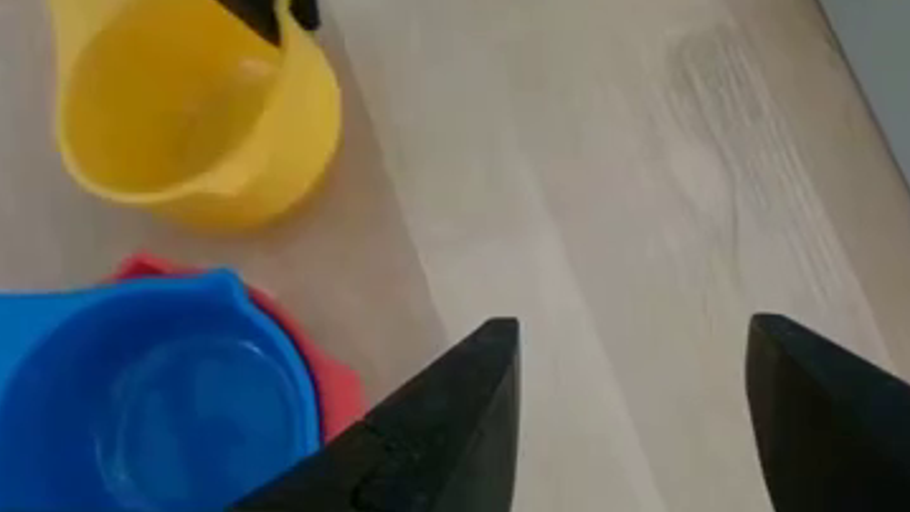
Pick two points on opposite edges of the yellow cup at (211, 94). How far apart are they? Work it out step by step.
Real size: about 8.2 cm
Edges: (56, 51), (339, 130)
Size in pixels = sqrt((339 - 56)^2 + (130 - 51)^2) = 294 px
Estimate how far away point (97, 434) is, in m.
0.232
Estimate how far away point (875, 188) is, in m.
0.300
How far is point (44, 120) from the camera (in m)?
0.271
